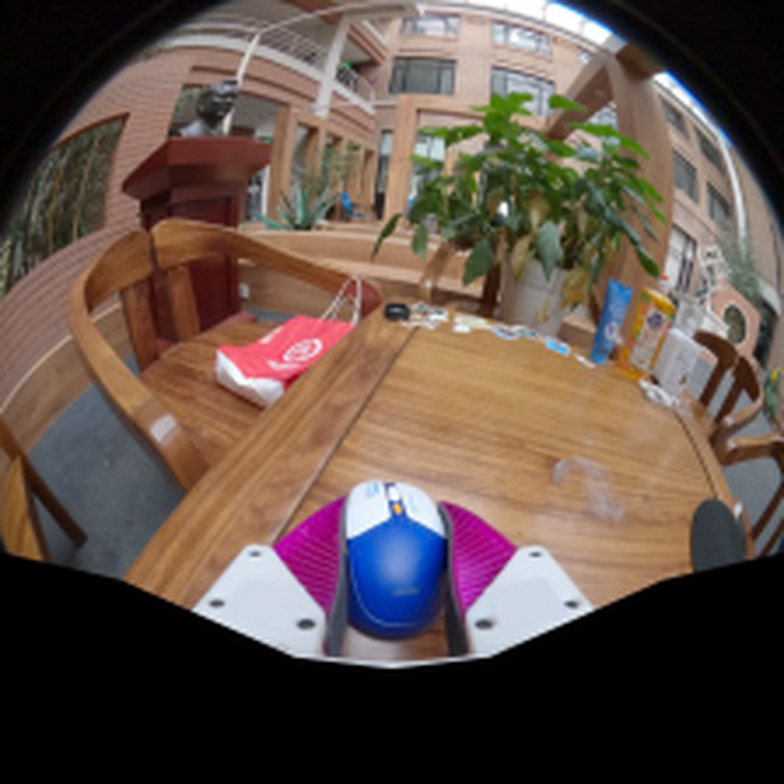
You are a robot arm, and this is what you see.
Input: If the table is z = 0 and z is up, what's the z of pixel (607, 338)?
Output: Its height is 2.1 in.
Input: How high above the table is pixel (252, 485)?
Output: It's 0.0 in up.
